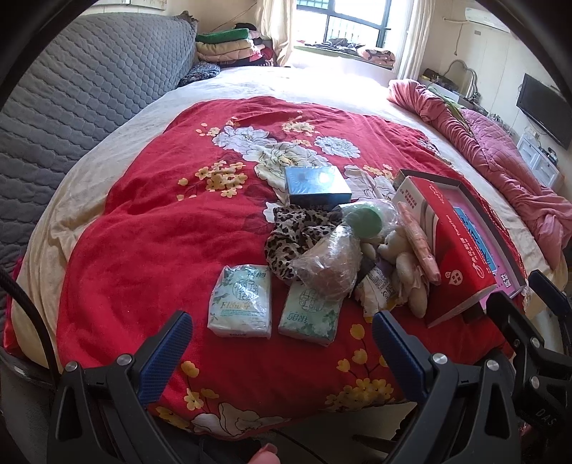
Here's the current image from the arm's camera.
**Looking at this photo, what's the depth of pixel (341,250)?**
0.185 m

**Let me know how far beyond pixel (196,374) pixel (335,176) sits along the viewing direction.**
0.097 m

**Which is farther away in this picture, pixel (353,106) or pixel (323,346)?**
pixel (353,106)

